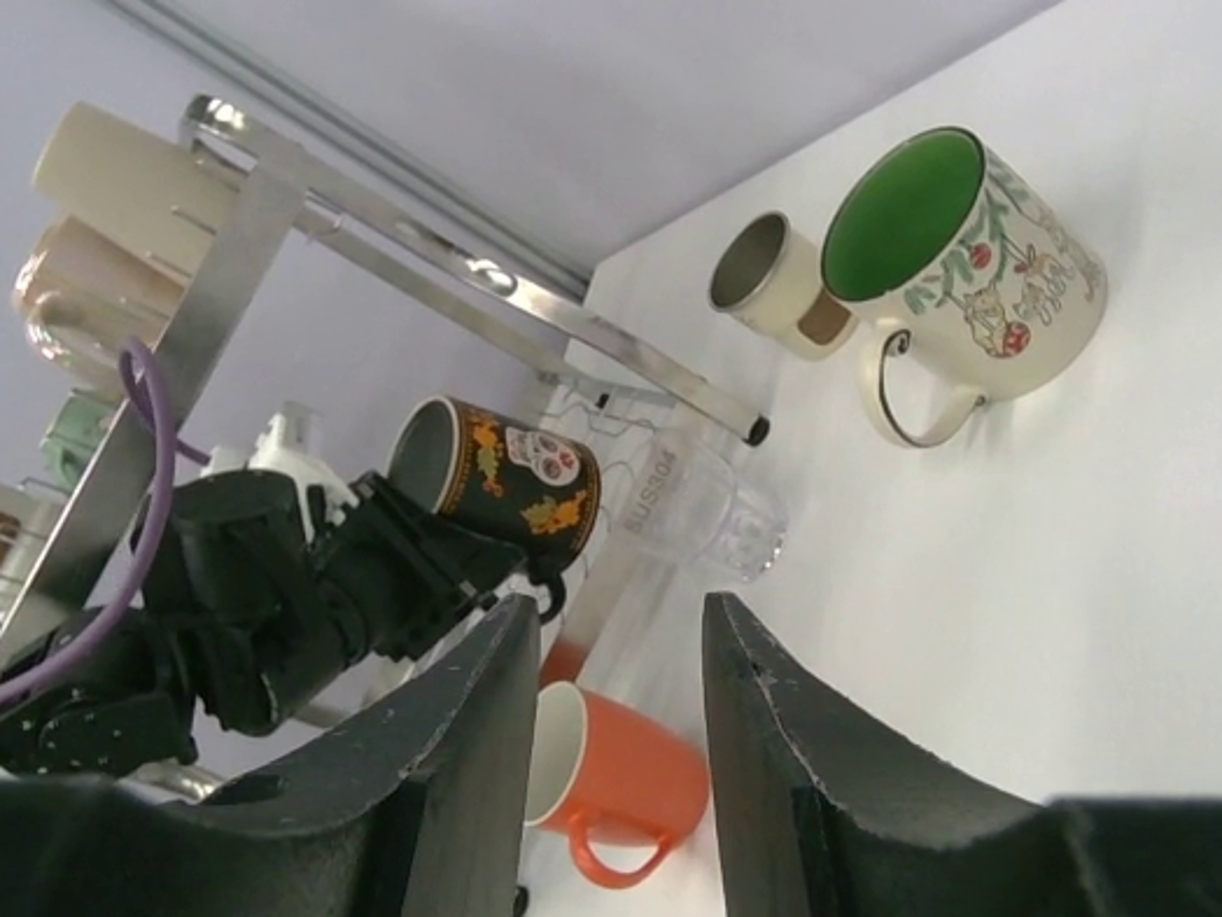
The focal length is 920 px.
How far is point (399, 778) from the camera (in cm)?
7.5
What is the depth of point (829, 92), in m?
0.733
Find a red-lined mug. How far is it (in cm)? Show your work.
Pixel: (612, 780)
Endpoints: (569, 842), (644, 716)
Span in the image = sqrt((644 - 569)**2 + (842 - 716)**2) = 147 px
Physical span ~ 8.2 cm
Depth = focal length * physical span / span in the image = 920 * 8.2 / 147 = 51.3 cm
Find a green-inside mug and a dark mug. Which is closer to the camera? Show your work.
Green-inside mug: pixel (945, 253), depth ~ 41.7 cm
Dark mug: pixel (514, 481), depth ~ 56.7 cm
Depths: 41.7 < 56.7
Closer to the camera: green-inside mug
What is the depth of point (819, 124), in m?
0.770
